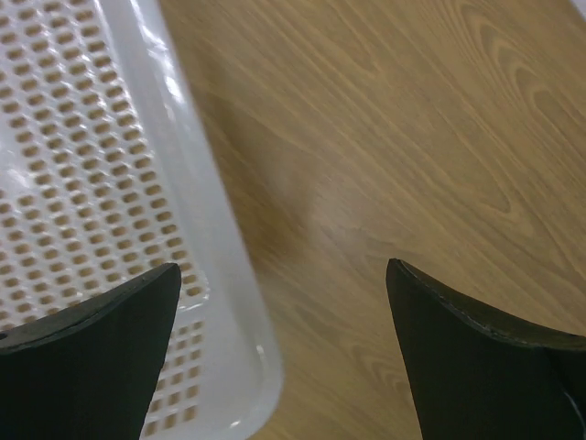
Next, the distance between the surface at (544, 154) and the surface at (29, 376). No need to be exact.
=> 330 mm
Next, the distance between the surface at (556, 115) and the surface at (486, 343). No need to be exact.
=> 278 mm
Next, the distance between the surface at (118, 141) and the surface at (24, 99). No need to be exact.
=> 62 mm
